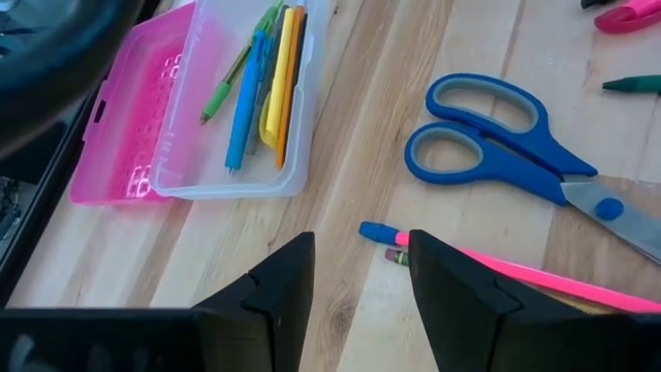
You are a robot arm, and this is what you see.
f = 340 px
I want to know how far the surface at (83, 276) is from the scissors near (516, 155). Round it.
=> Approx. 40 cm
I want to know how far the surface at (167, 130) is from the surface at (213, 16). Round it.
=> Approx. 14 cm
I want to know how far the surface at (457, 45) is from the surface at (574, 269). Round it.
=> Approx. 16 cm
